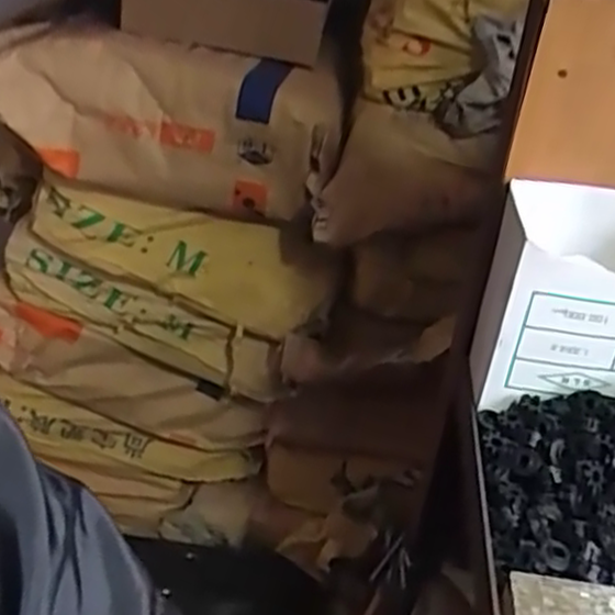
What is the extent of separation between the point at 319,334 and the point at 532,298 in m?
0.659

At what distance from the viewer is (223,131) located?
1.031 meters

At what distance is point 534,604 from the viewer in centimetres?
43.7

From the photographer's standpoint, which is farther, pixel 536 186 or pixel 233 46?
pixel 233 46

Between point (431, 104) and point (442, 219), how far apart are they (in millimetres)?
150

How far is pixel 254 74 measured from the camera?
1012 millimetres

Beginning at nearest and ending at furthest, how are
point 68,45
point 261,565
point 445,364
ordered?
point 68,45
point 445,364
point 261,565

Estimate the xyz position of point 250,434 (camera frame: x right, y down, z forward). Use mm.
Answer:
(-95, 213, 1356)

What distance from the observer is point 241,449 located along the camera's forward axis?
1.386 meters

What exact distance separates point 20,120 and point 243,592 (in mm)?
819

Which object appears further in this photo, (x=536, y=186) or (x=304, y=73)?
(x=304, y=73)

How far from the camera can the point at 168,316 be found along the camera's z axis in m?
1.216

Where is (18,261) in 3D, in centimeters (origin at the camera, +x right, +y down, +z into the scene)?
(-45.2, -7.1, 124.5)

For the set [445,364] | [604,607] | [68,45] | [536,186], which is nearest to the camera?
[604,607]

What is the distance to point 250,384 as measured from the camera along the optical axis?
123.7cm

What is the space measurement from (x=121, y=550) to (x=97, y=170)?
821 mm

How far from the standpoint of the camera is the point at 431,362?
3.809 feet

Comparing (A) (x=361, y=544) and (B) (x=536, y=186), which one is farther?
(A) (x=361, y=544)

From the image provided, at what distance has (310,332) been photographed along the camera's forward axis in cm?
114.6

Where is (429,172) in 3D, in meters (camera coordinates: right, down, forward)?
(0.161, -0.177, 1.056)

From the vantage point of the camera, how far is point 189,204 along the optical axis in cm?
110.3

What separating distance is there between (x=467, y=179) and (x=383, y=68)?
0.603ft

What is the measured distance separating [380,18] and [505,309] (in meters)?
0.642
